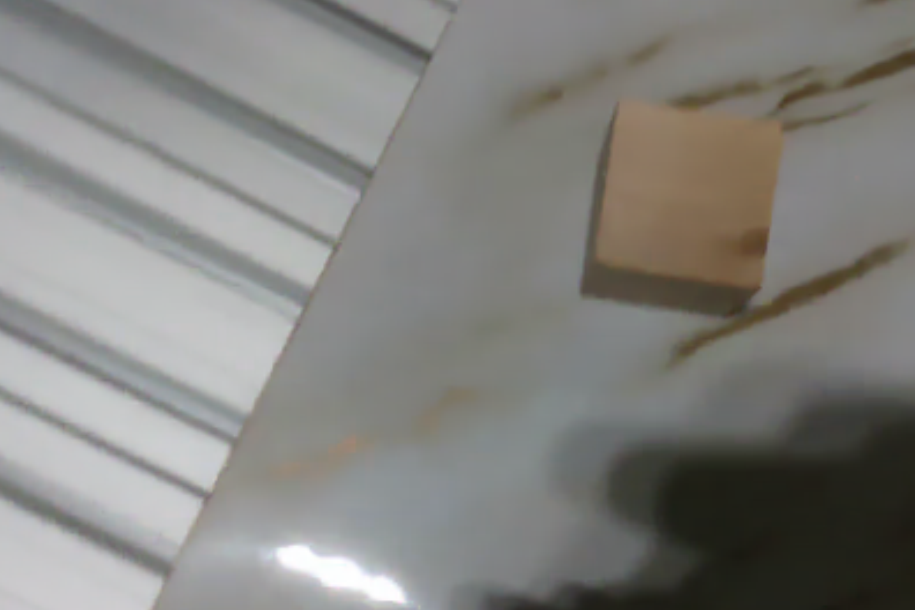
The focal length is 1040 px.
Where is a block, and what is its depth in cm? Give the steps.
Position in the image: (687, 176)
Edge pixels: (597, 196), (768, 221)
Size in the image = sqrt((768 - 597)^2 + (221 - 196)^2) = 173 px
Real size ≈ 5.1 cm
Depth = focal length * real size / size in the image = 1040 * 5.1 / 173 = 30.7 cm
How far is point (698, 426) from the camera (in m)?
0.348
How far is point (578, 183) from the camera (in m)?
0.355
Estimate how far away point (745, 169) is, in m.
0.309
